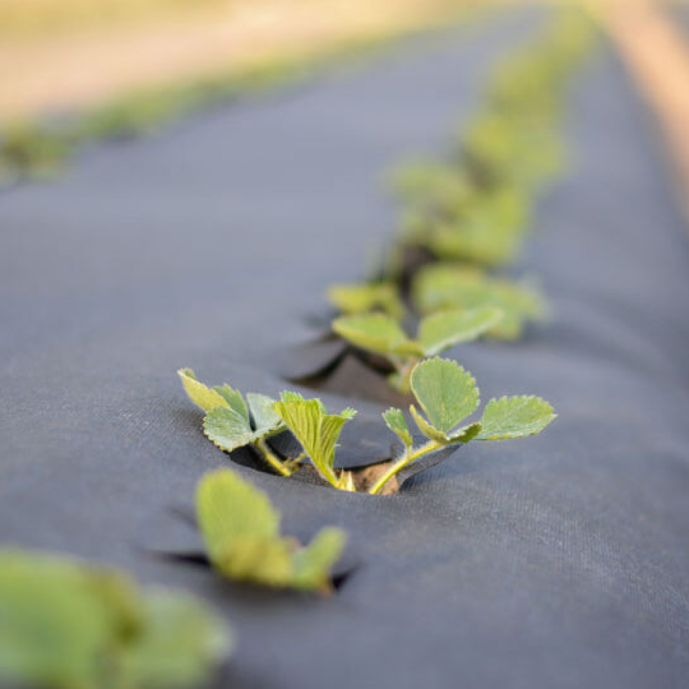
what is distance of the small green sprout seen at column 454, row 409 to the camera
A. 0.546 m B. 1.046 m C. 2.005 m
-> A.
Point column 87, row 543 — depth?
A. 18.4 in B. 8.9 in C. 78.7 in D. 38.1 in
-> A.
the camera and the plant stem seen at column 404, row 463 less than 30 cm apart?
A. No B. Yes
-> A.
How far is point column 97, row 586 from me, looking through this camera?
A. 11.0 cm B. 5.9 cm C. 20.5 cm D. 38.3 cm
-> D.
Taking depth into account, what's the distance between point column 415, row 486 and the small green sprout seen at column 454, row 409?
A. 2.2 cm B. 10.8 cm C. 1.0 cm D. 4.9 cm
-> D.
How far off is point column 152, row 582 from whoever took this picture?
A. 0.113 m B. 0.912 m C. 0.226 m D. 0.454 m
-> D.
